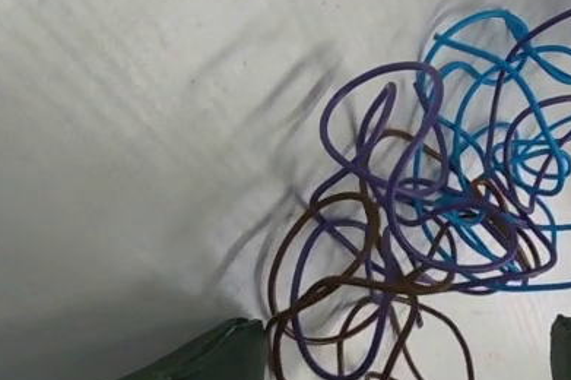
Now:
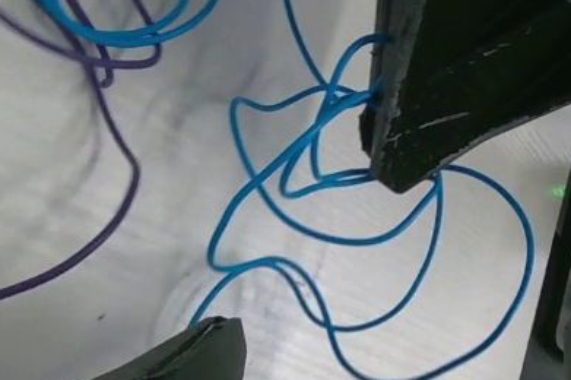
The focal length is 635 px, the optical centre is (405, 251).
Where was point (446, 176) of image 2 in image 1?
out of view
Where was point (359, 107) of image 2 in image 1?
out of view
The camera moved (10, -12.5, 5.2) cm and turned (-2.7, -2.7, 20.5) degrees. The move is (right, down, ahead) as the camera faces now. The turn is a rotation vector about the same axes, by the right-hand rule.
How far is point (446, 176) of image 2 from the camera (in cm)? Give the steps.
Same point in image 1: out of view, so can't triangulate
Depth by eye ~ 27.4 cm
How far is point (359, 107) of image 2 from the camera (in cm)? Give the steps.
Same point in image 1: out of view, so can't triangulate
Depth by eye ~ 22.9 cm
